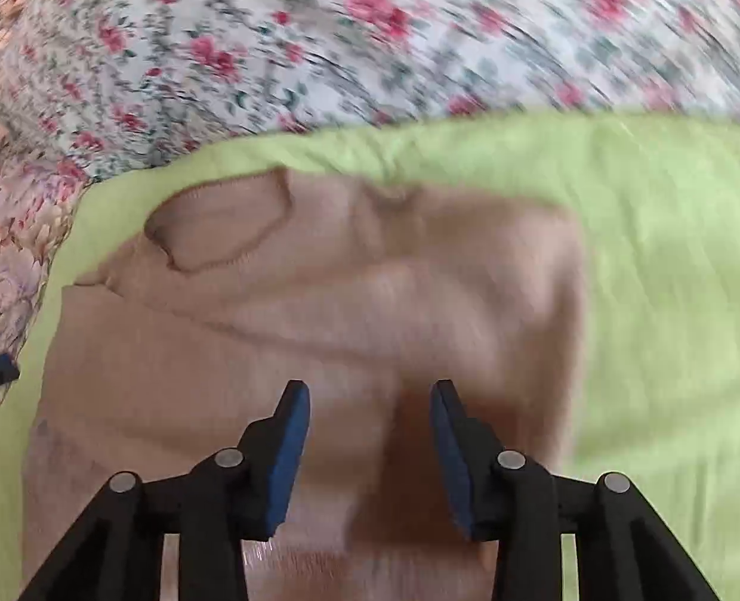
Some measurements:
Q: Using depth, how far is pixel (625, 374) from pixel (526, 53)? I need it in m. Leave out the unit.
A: 0.202
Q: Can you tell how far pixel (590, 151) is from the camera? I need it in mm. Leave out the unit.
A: 184
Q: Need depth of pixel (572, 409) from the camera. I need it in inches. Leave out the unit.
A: 5.3
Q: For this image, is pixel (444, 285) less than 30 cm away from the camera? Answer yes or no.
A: yes
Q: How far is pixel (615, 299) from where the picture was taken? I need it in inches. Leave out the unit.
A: 6.3
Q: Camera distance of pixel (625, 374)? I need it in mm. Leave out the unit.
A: 146
